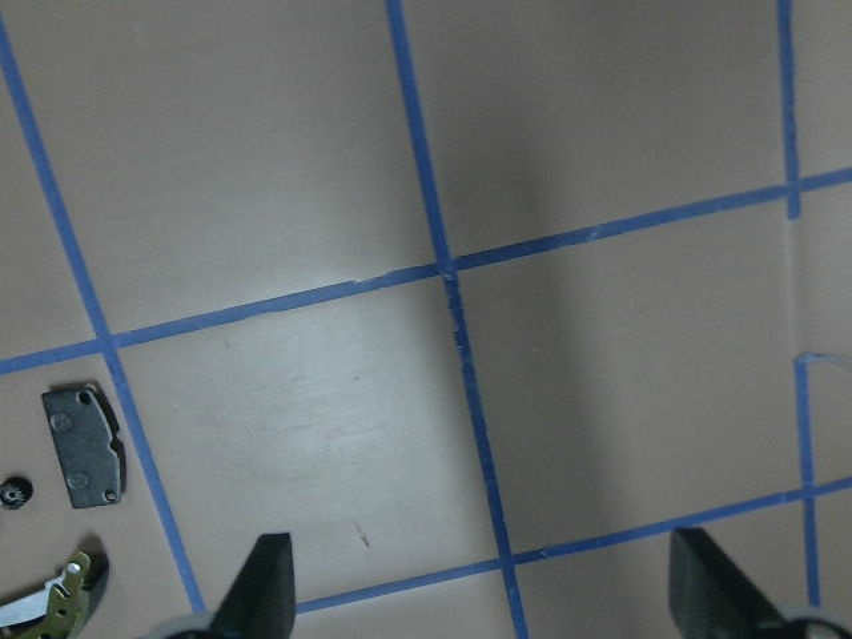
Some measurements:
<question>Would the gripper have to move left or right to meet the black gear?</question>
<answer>left</answer>
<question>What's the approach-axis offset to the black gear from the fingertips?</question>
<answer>about 10.6 in</answer>
